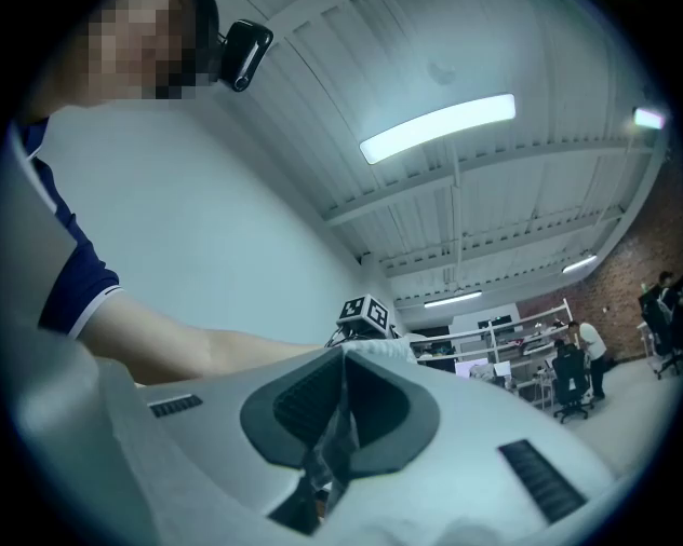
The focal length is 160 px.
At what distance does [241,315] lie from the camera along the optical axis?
2.587 ft

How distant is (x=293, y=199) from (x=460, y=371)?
3.605m

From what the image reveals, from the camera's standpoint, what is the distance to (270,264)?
3.419ft

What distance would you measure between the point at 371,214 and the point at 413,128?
1.143 metres

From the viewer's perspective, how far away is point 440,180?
1.212 m

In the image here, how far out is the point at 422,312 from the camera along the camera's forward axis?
3871mm

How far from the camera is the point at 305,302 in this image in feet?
4.108

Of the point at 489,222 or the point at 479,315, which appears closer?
the point at 489,222

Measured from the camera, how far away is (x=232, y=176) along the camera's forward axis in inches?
34.07

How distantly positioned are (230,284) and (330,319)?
0.936 m

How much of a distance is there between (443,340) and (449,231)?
2489 mm

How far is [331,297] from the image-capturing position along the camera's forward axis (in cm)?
158.0

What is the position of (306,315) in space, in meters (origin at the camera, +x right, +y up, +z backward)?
(-0.274, -0.334, -1.226)

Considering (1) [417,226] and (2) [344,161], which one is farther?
(1) [417,226]

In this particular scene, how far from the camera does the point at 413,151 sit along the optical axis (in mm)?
1190

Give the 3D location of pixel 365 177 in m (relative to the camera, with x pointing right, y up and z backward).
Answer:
(0.246, 0.969, -1.484)

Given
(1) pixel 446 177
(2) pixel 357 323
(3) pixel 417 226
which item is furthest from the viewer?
(3) pixel 417 226

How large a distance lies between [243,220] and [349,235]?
1523 mm

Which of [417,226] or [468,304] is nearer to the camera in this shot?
[417,226]

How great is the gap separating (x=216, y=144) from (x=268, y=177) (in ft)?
1.577

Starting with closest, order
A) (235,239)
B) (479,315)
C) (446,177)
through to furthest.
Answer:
(235,239), (446,177), (479,315)

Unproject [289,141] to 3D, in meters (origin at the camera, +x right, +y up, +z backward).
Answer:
(-0.485, 1.207, -1.203)

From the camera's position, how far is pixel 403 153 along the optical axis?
1223 millimetres
